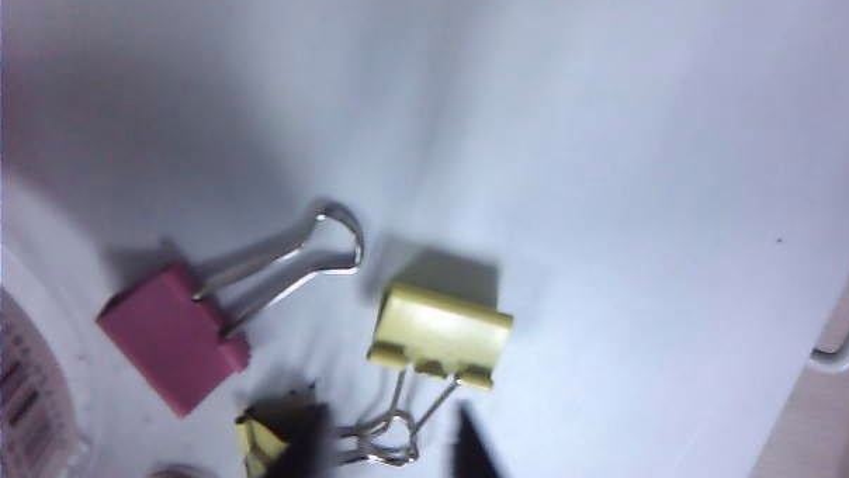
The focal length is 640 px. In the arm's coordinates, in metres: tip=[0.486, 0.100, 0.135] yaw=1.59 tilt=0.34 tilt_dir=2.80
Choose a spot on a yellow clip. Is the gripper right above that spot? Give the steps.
Yellow clip: pixel (440, 335)
Where the gripper would land: (395, 315)
Gap right in the picture ≈ 0.008 m
Gap up in the picture ≈ -0.004 m
Picture right, in the arm's axes = (cos(yaw), sin(yaw)) = (cos(1.59), sin(1.59)) = (-0.019, 1.000)
Picture up, in the arm's axes = (-sin(yaw), cos(yaw)) = (-1.000, -0.019)
Move = gap right · picture right + gap up · picture up = 0.008 · (-0.019, 1.000) + (-0.004) · (-1.000, -0.019) = (0.004, 0.008) m
Target = tip + move = (0.486, 0.100) + (0.004, 0.008) = (0.490, 0.108) m
Distance to move = √(0.004² + 0.008²) = 0.009 m
Lined up (within 0.02 m)? 0.009 < 0.02, so yes
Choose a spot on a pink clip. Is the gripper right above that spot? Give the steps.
Pink clip: pixel (176, 338)
Where the gripper would land: (395, 315)
Gap right in the picture ≈ -0.043 m
Gap up in the picture ≈ -0.004 m
Picture right, in the arm's axes = (cos(yaw), sin(yaw)) = (cos(1.59), sin(1.59)) = (-0.019, 1.000)
Picture up, in the arm's axes = (-sin(yaw), cos(yaw)) = (-1.000, -0.019)
Move = gap right · picture right + gap up · picture up = -0.043 · (-0.019, 1.000) + (-0.004) · (-1.000, -0.019) = (0.005, -0.043) m
Target = tip + move = (0.486, 0.100) + (0.005, -0.043) = (0.491, 0.057) m
Distance to move = √(0.005² + (-0.043)²) = 0.043 m
Lined up (within 0.02 m)? 0.043 ≥ 0.02, so no
